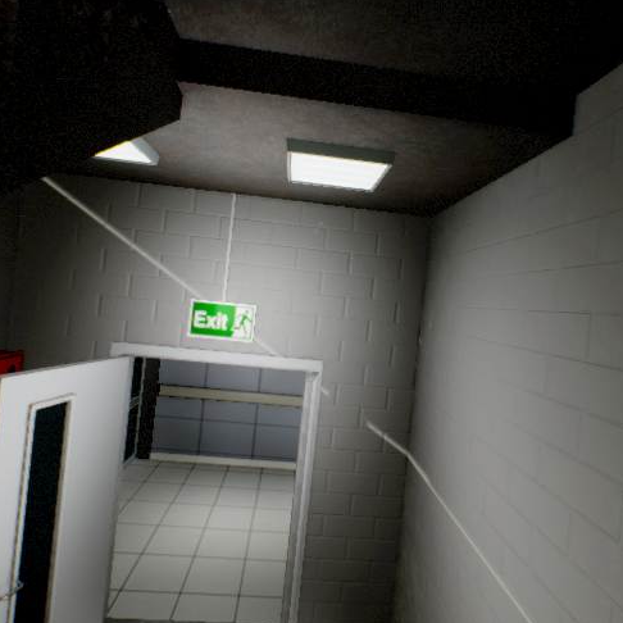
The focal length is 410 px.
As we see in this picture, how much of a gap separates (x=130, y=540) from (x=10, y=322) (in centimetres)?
261

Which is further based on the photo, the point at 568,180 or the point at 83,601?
the point at 83,601

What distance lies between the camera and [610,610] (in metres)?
1.19

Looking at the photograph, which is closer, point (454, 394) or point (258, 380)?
point (454, 394)

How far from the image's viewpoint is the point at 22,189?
9.76 ft

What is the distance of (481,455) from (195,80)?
81.7 inches

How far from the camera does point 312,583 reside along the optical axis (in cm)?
318

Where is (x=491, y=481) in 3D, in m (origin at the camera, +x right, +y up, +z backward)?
(0.84, -0.79, -1.92)

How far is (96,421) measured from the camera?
276 cm

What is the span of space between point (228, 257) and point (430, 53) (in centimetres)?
202

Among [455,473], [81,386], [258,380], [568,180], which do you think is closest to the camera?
[568,180]

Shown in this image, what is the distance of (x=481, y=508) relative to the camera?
6.53ft

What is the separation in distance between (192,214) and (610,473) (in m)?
2.82

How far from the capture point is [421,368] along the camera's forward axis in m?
3.06

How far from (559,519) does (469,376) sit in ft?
2.89

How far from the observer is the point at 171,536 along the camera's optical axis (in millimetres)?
4431

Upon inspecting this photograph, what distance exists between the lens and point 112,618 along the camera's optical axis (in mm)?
3312

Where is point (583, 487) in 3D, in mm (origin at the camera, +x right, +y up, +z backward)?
(893, -574, -1335)

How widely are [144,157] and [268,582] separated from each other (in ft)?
12.3

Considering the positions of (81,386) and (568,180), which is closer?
(568,180)

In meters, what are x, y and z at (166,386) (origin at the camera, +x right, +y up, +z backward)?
(-2.17, -1.11, -6.25)

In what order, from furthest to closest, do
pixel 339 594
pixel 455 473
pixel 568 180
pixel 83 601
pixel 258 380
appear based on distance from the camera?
pixel 258 380, pixel 339 594, pixel 83 601, pixel 455 473, pixel 568 180

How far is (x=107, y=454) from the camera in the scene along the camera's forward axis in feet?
9.52
